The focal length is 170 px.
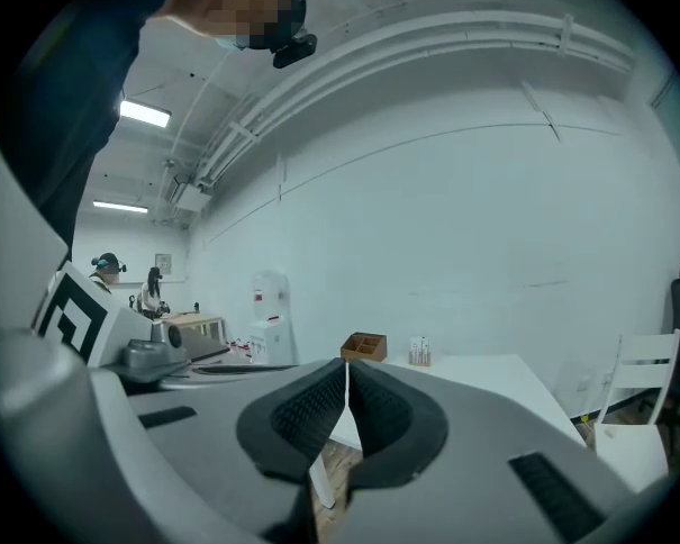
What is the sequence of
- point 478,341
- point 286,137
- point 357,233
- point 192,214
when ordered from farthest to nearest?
point 192,214 → point 286,137 → point 357,233 → point 478,341

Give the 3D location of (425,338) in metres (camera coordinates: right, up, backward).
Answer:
(0.388, -0.306, -0.694)

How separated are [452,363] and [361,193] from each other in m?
1.190

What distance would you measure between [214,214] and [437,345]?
3.833 m

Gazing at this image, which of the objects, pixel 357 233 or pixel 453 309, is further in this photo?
pixel 357 233

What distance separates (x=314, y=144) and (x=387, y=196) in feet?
3.380

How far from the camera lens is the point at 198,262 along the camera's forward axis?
10.496ft

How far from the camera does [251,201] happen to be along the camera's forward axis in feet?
6.499

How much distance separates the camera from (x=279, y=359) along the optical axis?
1394mm

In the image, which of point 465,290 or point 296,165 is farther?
point 296,165

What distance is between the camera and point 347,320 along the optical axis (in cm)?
120.9

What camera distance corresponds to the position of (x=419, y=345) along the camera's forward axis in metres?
0.697

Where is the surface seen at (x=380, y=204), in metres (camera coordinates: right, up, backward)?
(0.274, 0.466, -1.095)

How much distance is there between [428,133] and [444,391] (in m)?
1.443

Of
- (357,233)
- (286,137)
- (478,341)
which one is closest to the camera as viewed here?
(478,341)

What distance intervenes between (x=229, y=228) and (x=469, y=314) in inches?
116.17

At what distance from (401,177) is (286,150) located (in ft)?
4.791

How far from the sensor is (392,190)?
104.9 cm

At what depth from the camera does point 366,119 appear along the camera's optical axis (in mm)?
1158

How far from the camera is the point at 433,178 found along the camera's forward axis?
0.908m

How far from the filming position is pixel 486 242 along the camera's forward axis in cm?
75.9

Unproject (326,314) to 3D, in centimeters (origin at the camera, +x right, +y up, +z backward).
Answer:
(-10.7, -33.2, -131.4)

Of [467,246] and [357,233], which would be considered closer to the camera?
[467,246]
